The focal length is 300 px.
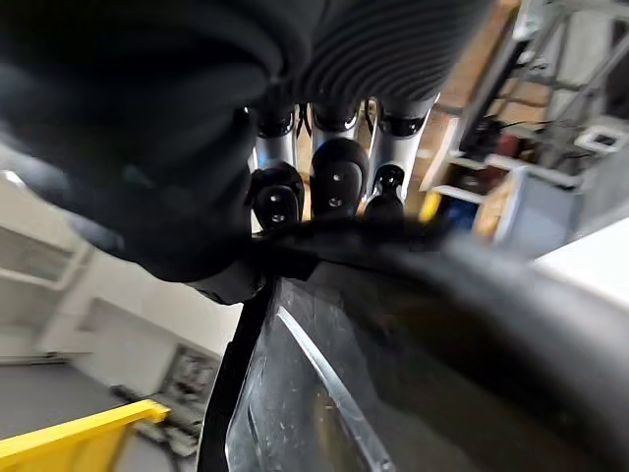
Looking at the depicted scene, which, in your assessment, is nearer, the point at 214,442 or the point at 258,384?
the point at 258,384

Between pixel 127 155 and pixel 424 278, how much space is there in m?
0.072

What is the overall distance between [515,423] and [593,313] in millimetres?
28

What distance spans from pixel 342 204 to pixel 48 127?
82 millimetres

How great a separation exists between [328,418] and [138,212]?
7.2 centimetres

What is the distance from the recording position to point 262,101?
75 millimetres

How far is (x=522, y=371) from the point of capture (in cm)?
6.2

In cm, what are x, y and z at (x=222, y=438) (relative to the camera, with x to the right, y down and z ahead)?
(-3.9, 9.1, 14.3)

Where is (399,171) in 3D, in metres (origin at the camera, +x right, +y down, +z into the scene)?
(0.035, -0.028, 0.110)

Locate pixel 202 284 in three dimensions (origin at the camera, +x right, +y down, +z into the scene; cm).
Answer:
(-3.0, 1.1, 8.9)

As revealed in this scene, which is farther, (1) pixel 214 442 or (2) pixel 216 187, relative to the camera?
(1) pixel 214 442

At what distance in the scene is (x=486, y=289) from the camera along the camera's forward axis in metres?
0.071

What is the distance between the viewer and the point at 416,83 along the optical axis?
72 mm

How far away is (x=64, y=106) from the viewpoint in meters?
0.046

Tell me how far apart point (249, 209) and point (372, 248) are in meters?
0.036

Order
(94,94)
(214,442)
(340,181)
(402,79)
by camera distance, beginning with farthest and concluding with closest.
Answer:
(214,442), (340,181), (402,79), (94,94)

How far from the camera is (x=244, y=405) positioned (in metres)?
0.109

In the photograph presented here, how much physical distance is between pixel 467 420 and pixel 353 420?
2.8cm

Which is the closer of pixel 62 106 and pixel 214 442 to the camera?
pixel 62 106

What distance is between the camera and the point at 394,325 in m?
0.079

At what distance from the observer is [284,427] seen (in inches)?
3.82

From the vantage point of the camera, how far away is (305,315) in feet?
0.316

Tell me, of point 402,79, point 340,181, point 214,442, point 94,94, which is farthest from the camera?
point 214,442
